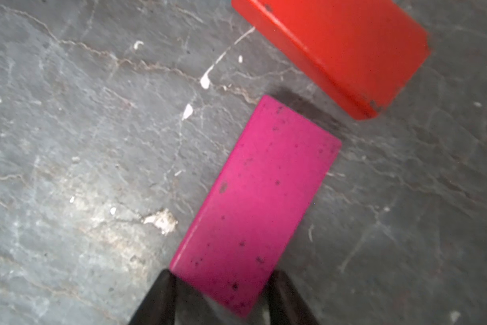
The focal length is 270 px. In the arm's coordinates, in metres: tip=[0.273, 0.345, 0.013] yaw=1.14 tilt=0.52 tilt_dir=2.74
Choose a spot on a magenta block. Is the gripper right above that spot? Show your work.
Magenta block: pixel (283, 155)
Spot straight below the gripper: (227, 281)
Gap right in the image ~ 0.017 m
Gap up in the image ~ 0.042 m
Image right, in the arm's axes = (cos(yaw), sin(yaw)) = (cos(1.14), sin(1.14)) = (0.418, 0.909)
Image up, in the arm's axes = (-sin(yaw), cos(yaw)) = (-0.909, 0.418)
Move = gap right * image right + gap up * image up = 0.017 * (0.418, 0.909) + 0.042 * (-0.909, 0.418) = (-0.031, 0.033) m
New position = tip + move = (0.273, 0.345) + (-0.031, 0.033) = (0.242, 0.378) m
Distance to move = sqrt((-0.031)**2 + 0.033**2) = 0.045 m
Lined up (within 0.02 m)? 0.045 >= 0.02, so no
